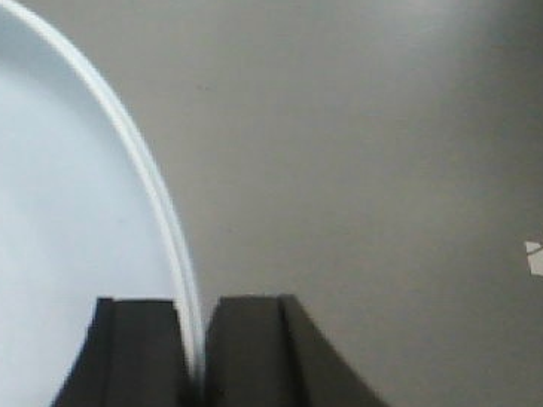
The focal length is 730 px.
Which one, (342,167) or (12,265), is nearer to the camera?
(12,265)

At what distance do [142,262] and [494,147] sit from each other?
1.442 metres

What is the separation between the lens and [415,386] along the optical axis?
47.33 inches

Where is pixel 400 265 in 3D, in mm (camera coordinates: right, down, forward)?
(223, 106, 1331)

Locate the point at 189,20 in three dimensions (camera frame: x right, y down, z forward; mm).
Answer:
(-192, -437, 1716)

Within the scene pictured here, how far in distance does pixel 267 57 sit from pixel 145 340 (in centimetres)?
157.9

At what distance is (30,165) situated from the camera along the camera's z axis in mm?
151

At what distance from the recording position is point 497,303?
1.294 meters

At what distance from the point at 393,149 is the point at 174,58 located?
0.526 m

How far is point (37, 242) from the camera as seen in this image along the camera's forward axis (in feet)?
0.492

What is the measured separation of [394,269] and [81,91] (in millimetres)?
1217

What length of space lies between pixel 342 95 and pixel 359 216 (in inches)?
12.31

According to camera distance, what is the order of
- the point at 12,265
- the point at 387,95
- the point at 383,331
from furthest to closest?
the point at 387,95 > the point at 383,331 > the point at 12,265

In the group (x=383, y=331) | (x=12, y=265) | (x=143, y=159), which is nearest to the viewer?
(x=143, y=159)

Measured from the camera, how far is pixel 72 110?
146mm

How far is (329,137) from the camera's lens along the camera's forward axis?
150.5 centimetres

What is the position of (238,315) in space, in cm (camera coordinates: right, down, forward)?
(-0.5, 1.6, 10.9)

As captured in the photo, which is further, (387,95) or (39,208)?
(387,95)

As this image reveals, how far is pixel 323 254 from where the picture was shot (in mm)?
1336

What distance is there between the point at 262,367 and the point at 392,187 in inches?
53.29

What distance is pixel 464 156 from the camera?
148.3 cm

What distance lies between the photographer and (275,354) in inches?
4.00

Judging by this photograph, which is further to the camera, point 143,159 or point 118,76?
point 118,76
